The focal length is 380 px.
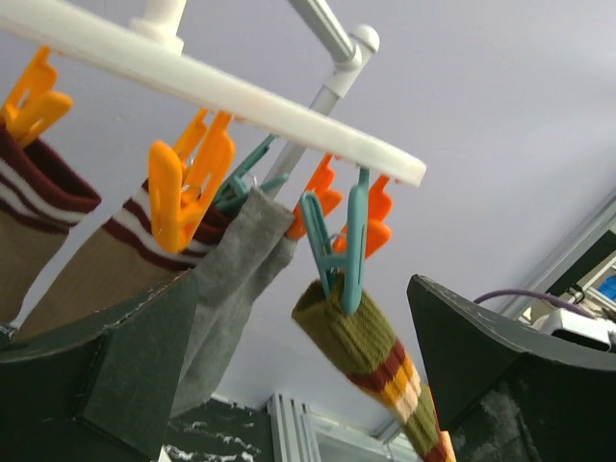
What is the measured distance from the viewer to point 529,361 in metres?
0.071

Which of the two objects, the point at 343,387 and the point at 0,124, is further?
the point at 343,387

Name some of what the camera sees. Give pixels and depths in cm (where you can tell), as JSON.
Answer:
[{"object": "grey sock", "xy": [236, 279], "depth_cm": 24.6}, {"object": "teal peg", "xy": [356, 239]}, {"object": "olive-green striped sock", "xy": [360, 342]}, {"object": "hanger", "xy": [242, 100]}]

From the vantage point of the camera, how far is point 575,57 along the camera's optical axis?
1.907 ft

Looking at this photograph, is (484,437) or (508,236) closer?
(484,437)

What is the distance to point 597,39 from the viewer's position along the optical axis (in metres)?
0.577

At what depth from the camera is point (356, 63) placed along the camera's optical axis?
33.2 cm

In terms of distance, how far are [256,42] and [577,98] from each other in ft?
1.736

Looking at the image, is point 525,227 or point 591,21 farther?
point 525,227

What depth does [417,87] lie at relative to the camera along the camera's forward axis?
1.803 ft

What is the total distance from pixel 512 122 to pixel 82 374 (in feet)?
2.249

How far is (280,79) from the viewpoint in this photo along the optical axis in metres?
0.509

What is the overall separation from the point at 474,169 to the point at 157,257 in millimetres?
553

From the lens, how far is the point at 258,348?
0.707 meters

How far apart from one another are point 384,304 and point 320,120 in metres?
0.616

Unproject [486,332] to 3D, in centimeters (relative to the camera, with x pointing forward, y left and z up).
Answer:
(8.8, -4.2, -2.3)

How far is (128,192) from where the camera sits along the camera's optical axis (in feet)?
1.764

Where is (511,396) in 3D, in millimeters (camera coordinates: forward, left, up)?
(77, -42, -33)
